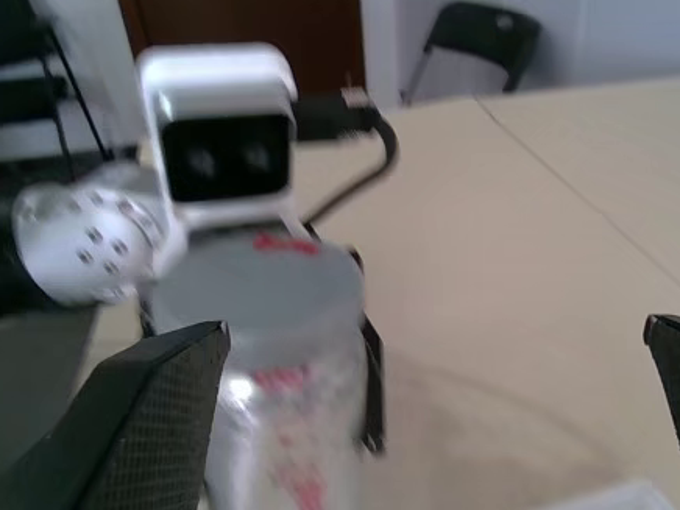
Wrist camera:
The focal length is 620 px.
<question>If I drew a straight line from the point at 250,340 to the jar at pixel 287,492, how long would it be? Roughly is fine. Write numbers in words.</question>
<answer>four centimetres</answer>
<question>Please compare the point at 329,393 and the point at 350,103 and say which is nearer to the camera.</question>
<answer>the point at 329,393</answer>
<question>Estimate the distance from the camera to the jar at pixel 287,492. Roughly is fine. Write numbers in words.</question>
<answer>fifteen centimetres</answer>
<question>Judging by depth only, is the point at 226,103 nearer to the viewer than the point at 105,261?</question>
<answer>yes</answer>
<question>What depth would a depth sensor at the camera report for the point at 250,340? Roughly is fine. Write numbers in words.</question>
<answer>thirteen centimetres</answer>
